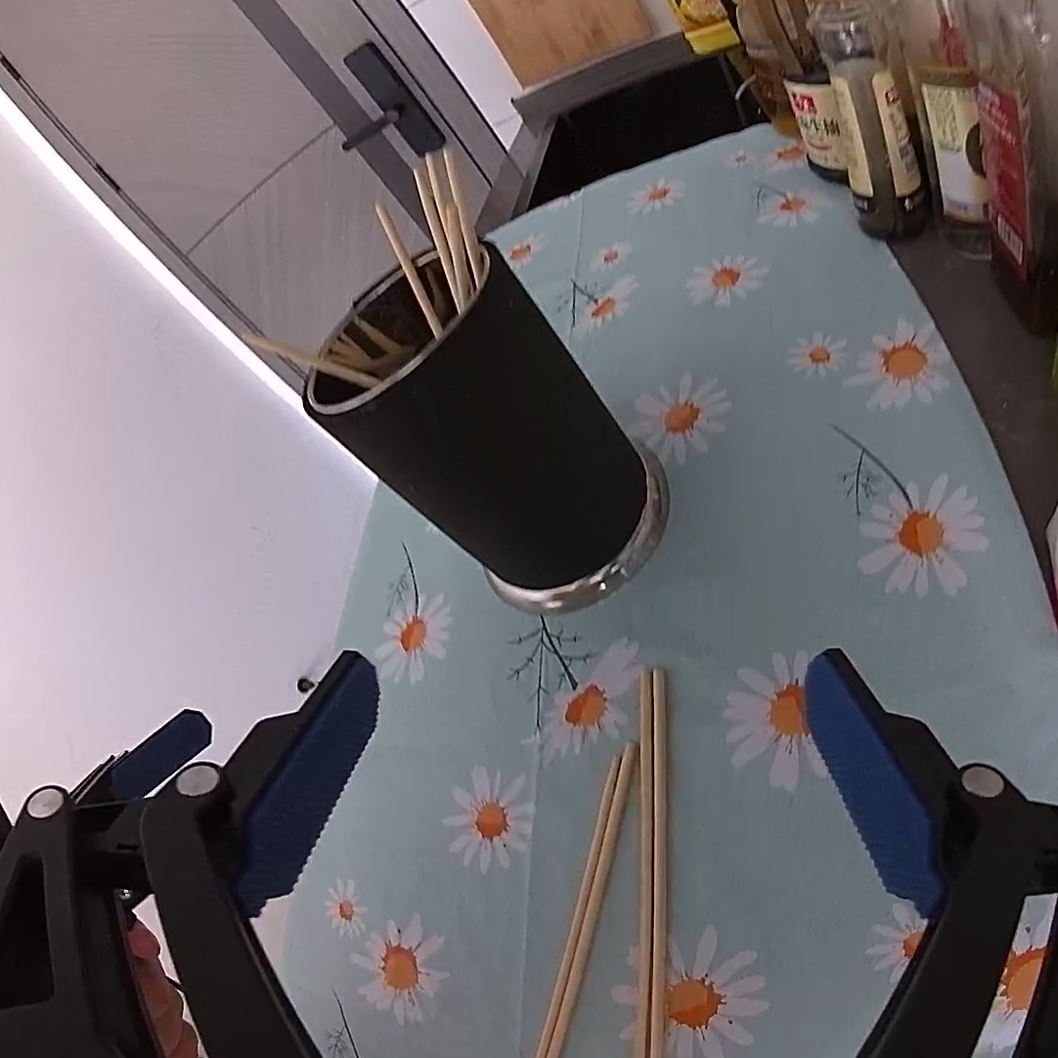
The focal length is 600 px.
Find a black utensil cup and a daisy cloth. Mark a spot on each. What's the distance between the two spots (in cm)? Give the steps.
Black utensil cup: pixel (487, 432), depth ≈ 23.3 cm
Daisy cloth: pixel (753, 339), depth ≈ 36.1 cm
Offset across the image ≈ 16.2 cm
Depth offset = 36.1 - 23.3 = 12.8 cm
Total distance = √(offset across the image² + depth offset²) = √(16.2² + 12.8²) = 20.6 cm
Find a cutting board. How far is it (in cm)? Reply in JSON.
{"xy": [531, 30], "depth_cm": 79.3}
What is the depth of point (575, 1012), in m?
0.191
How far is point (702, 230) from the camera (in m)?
0.459
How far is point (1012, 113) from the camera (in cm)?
17.6
